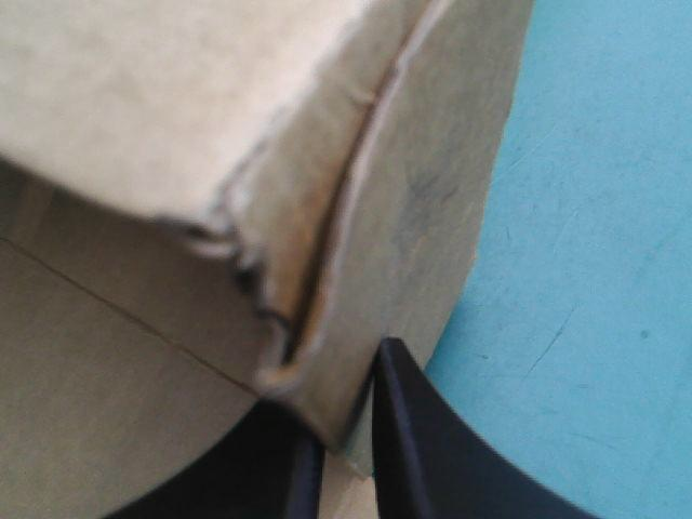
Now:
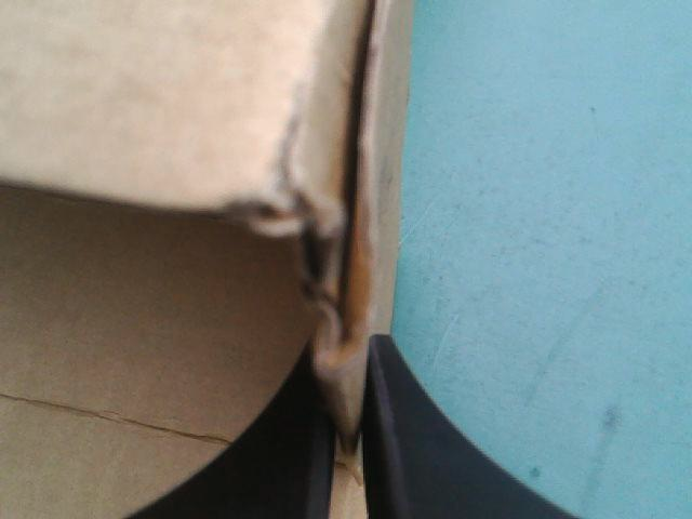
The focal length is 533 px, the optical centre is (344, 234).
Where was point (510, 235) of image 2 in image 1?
[625, 155]
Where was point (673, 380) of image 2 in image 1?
out of view
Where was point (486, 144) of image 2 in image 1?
[603, 87]
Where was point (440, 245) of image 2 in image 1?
[562, 160]
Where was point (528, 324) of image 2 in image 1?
[640, 222]
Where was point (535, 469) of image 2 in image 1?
[647, 332]
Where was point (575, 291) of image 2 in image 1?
[683, 200]
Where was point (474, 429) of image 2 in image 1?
[591, 298]
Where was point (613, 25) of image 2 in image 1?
out of view
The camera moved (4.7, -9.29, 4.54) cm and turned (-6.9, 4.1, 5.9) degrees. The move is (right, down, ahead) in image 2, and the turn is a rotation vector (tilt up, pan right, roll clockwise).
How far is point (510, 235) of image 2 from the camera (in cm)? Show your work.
Same point in image 1: (625, 155)
Lens distortion: small
With the camera's turn undone = (625, 155) rotated by (6.9, -4.1, -5.9) degrees = (572, 65)
Parallax in y = 65 − 235 = -170 px
Pixels from centre = 65 − 234 = -169 px
Depth = (focal length × move down − pixels from centre × move ahead) / parallax = (533 × (-9.29) − (-169) × 4.54) / (-170) = (-4951.57 − (-767.26)) / (-170) = -4184.31 / (-170) = 24.6 cm
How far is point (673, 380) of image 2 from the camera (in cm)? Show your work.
Same point in image 1: out of view, so can't triangulate
Depth ≈ 22.0 cm
